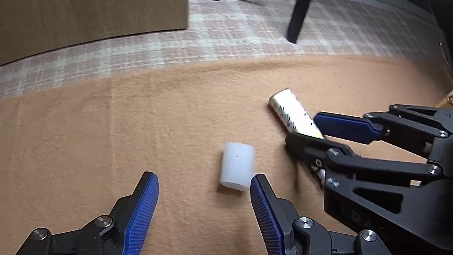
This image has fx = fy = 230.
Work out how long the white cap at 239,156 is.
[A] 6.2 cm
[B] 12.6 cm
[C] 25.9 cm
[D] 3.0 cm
D
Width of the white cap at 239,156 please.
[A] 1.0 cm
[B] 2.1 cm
B
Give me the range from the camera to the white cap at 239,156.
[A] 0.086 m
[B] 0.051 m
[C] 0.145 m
C
